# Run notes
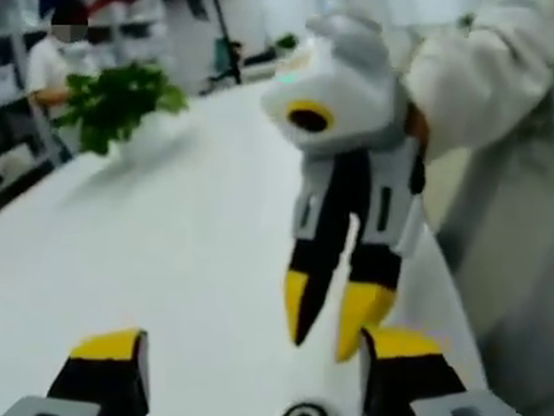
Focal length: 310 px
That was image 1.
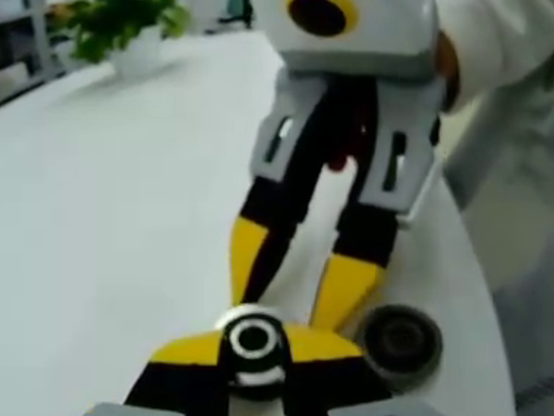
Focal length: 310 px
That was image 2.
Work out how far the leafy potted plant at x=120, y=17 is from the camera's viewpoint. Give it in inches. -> 21.5 inches
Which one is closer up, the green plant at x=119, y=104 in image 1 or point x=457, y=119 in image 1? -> point x=457, y=119 in image 1
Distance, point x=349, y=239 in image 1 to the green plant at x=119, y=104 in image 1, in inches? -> 24.3 inches
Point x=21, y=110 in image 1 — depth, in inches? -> 78.9 inches
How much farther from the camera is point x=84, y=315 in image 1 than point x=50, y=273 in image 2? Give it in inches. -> 5.1 inches
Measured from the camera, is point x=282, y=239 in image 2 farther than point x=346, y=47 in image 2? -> yes
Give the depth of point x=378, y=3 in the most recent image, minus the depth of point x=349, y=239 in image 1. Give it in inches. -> -10.2 inches
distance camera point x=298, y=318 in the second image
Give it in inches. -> 6.0 inches
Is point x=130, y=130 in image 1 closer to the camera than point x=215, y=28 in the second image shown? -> yes
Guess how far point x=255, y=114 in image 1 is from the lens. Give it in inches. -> 38.4 inches
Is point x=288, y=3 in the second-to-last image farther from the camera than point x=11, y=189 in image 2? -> yes
